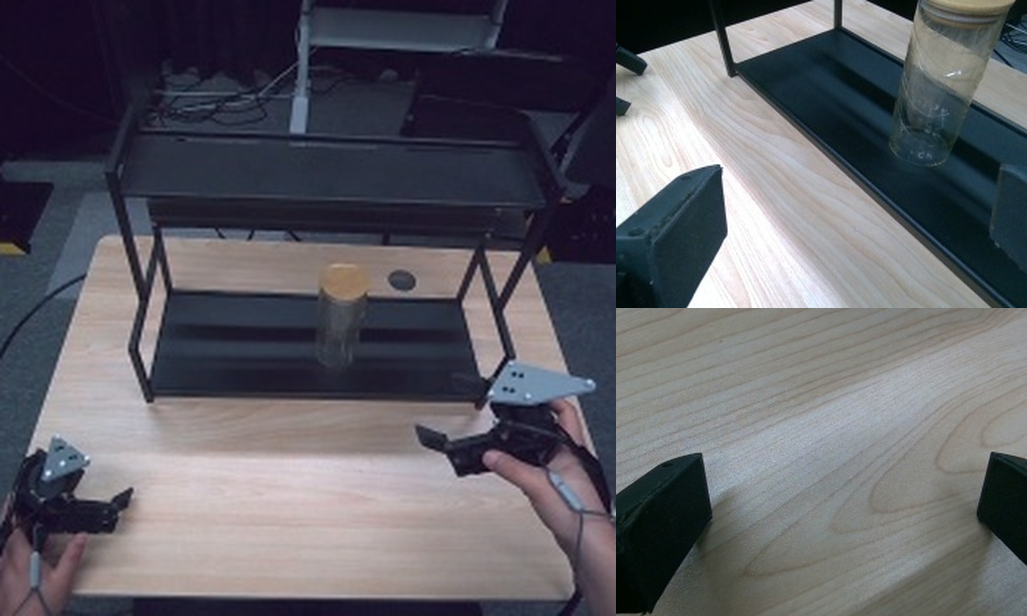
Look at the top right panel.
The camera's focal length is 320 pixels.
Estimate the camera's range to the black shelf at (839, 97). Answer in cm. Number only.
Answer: 40.2
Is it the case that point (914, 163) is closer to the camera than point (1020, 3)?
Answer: Yes
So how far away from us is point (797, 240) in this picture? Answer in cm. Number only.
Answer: 28.3
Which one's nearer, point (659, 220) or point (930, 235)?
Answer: point (659, 220)
